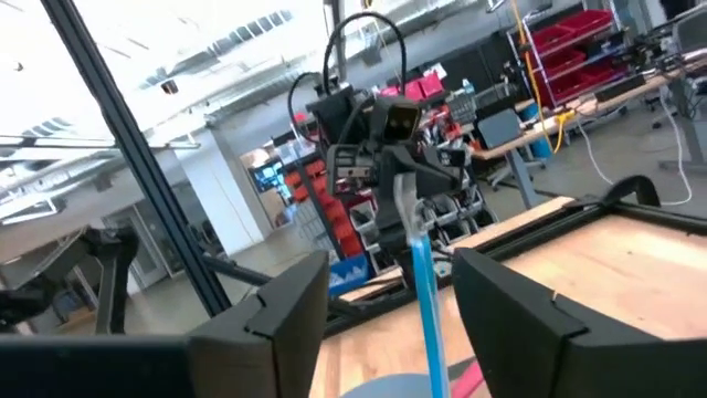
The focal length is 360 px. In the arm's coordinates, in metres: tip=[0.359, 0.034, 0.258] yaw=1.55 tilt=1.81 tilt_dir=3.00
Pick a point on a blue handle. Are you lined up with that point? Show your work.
Blue handle: at (425, 290)
Where the gripper would land if lowered straight down: (425, 337)
Error right in the image: about 0.006 m
Error up in the image: about 0.004 m
Image right, in the arm's axes = (cos(yaw), sin(yaw)) = (cos(1.55), sin(1.55)) = (0.021, 1.000)
Image up, in the arm's axes = (-sin(yaw), cos(yaw)) = (-1.000, 0.021)
Move = error right * image right + error up * image up = 0.006 * (0.021, 1.000) + 0.004 * (-1.000, 0.021) = (-0.004, 0.006) m
New position = tip + move = (0.359, 0.034) + (-0.004, 0.006) = (0.355, 0.040) m
Length of the move = sqrt((-0.004)^2 + 0.006^2) = 0.007 m
Lined up (within 0.02 m)? 0.007 < 0.02, so yes
